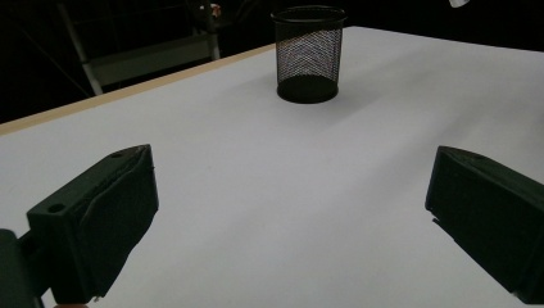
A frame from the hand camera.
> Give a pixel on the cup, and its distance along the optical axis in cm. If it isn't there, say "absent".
308,54, 32 centimetres
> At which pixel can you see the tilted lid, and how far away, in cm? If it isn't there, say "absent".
absent
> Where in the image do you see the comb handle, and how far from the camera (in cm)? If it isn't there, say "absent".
absent
